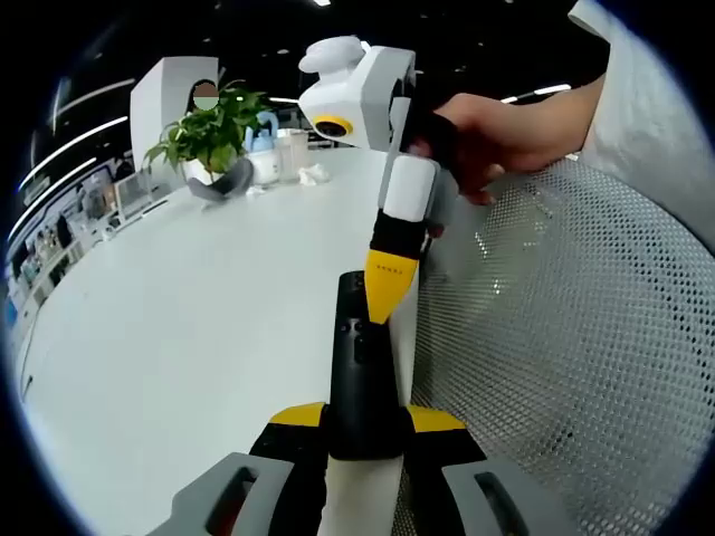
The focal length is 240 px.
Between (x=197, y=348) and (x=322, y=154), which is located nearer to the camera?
(x=197, y=348)

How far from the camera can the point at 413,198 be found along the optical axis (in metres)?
0.12

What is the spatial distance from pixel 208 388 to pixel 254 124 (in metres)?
0.59

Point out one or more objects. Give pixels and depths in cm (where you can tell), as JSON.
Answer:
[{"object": "white table", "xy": [168, 335]}, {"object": "black remote", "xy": [360, 369], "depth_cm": 12.6}]

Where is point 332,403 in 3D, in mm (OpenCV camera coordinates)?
(-20, 62, 114)

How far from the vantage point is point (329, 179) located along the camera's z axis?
54.1cm

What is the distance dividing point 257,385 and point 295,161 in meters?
0.52

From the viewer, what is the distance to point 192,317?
174 millimetres

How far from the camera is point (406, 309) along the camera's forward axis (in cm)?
18.9

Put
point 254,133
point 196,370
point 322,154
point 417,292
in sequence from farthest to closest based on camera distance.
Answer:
point 322,154, point 254,133, point 417,292, point 196,370

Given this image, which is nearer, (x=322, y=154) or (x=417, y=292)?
(x=417, y=292)

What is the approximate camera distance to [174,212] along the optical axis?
0.45 m

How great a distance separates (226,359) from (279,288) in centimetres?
8.5

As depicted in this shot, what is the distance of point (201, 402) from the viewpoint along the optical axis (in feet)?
0.38

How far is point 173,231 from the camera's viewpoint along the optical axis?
1.132 ft

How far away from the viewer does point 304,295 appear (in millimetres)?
202

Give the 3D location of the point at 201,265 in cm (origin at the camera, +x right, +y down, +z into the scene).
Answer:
(-21.2, -2.9, 24.2)

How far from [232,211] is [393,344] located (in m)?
0.41
